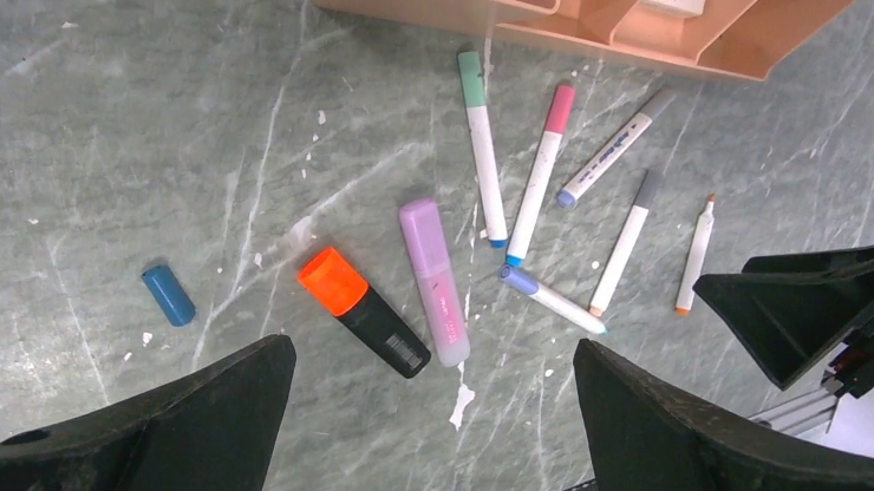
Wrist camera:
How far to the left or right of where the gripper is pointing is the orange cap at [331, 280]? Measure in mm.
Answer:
62 to the left
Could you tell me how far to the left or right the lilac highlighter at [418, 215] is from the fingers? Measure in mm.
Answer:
15 to the left
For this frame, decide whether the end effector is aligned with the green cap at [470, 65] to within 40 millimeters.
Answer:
Yes.
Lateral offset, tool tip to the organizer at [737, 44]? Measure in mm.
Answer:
218 to the right
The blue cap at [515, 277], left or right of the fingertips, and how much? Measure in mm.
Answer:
48 to the right
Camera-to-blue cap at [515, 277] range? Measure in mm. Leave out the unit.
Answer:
355
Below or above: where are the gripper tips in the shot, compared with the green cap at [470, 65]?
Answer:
Below.
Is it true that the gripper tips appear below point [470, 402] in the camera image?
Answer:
No.
